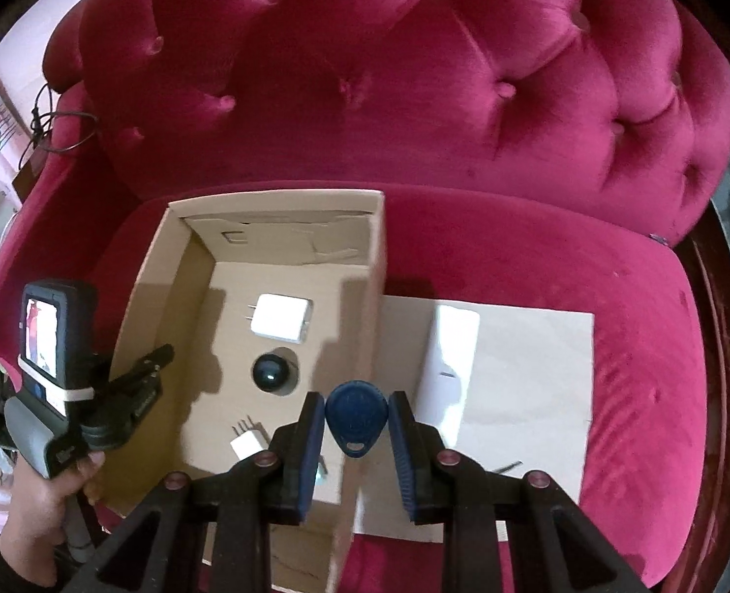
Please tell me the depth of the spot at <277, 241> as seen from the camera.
Somewhere near 30.2 cm.
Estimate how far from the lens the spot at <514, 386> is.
Around 26.8 cm.
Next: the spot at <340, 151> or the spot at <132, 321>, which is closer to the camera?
Closer: the spot at <132, 321>
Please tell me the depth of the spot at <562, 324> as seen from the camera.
Maybe 28.4 cm.
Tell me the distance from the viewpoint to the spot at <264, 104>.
I'd estimate 32.0 cm.
